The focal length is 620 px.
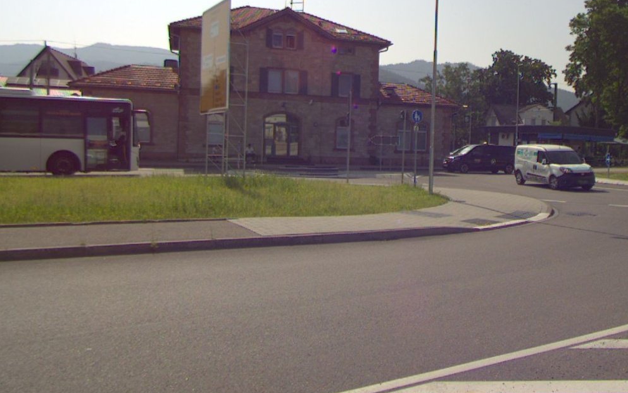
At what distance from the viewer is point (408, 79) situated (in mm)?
48454

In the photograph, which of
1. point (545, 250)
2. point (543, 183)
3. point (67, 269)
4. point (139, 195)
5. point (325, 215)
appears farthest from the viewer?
point (543, 183)

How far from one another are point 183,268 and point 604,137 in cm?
6560

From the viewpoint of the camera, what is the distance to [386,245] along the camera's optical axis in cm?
1035

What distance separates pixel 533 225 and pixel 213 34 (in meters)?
13.1

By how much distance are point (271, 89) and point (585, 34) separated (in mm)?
37904

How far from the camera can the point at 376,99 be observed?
45531 millimetres

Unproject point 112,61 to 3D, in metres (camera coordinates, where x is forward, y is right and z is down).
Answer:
(43.40, -13.49, -8.77)

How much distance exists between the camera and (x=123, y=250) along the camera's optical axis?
31.7 ft

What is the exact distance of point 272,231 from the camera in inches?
441

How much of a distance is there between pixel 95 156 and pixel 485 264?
19503 millimetres

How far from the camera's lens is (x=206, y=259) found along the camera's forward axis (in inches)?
359

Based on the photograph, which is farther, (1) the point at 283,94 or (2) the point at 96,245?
(1) the point at 283,94

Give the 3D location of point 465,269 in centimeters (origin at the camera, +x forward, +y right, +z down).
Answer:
(822, 203, 93)

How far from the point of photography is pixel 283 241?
10.9 metres

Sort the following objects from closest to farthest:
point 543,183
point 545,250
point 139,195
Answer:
point 545,250 → point 139,195 → point 543,183

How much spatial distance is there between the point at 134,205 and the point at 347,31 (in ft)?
111

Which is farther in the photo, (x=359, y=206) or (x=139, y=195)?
(x=359, y=206)

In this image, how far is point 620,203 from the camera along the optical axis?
17268mm

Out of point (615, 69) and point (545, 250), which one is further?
point (615, 69)

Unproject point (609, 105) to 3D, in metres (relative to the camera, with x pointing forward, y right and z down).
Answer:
(64.59, 32.19, -9.45)

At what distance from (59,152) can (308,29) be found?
2345 centimetres

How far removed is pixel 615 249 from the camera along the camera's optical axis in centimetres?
976
